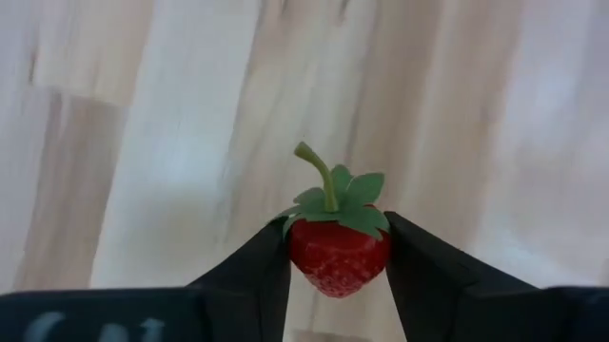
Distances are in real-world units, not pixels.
The vector from point [223, 40] to point [287, 41] has a length of 2.9 centimeters.
In the real scene, point [530, 35] and point [458, 291] are separated by 16.6 centimeters, point to point.
Point [386, 112] and point [166, 259] sit about 12.2 centimeters from each other.
Point [386, 112] appears at a camera distance of 14.9 centimeters.
